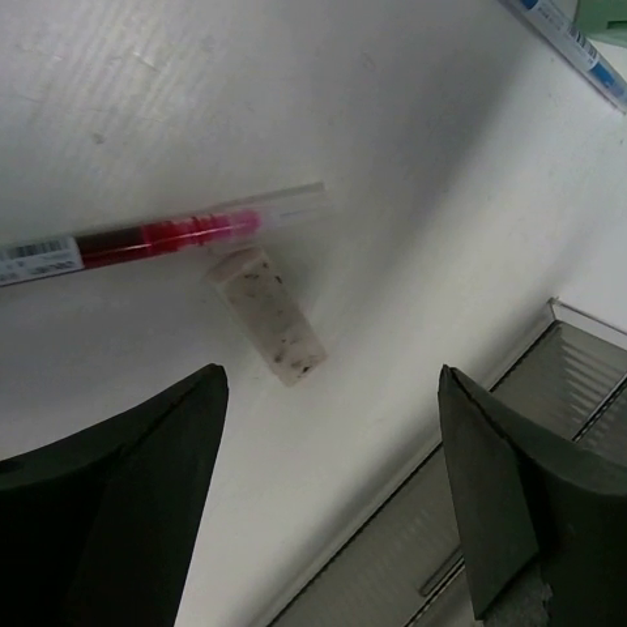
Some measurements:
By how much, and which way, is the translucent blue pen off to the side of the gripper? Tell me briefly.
I'd say 8.4 cm right.
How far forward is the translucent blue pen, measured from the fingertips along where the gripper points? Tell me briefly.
Approx. 14.1 cm.
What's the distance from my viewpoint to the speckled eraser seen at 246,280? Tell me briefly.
Somewhere near 16.9 cm.
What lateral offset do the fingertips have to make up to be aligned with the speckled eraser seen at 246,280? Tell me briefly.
Something like 2.9 cm left.
